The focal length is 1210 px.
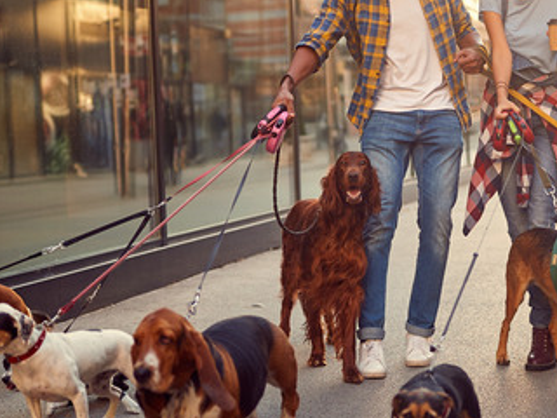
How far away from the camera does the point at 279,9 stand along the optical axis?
12.5 metres

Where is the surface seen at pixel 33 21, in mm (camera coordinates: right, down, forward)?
(-1720, -1321, 8669)

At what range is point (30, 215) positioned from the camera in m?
8.57

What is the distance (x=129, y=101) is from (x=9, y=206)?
5.40 feet

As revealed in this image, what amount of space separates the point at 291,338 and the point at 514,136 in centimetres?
177

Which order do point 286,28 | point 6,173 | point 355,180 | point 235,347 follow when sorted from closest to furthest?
point 235,347, point 355,180, point 6,173, point 286,28

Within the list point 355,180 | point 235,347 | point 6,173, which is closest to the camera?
point 235,347

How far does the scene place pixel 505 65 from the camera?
5743 mm

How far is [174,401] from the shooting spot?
394 centimetres

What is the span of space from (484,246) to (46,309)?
5096 mm

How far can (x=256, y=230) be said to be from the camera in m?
11.2

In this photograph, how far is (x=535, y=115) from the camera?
19.5ft

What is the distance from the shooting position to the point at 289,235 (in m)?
5.88

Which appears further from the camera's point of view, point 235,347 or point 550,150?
point 550,150

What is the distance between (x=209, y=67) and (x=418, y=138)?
5.33 meters

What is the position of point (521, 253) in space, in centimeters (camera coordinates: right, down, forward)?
(112, 21, 552)

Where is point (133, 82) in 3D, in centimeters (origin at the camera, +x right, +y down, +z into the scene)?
(-114, -100, 965)

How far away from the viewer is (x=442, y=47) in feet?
19.0

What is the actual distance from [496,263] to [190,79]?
3.07 meters

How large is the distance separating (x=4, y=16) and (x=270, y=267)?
312 centimetres

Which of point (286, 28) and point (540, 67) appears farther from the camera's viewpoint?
point (286, 28)

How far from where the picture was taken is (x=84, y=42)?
9166 millimetres

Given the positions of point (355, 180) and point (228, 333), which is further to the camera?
point (355, 180)
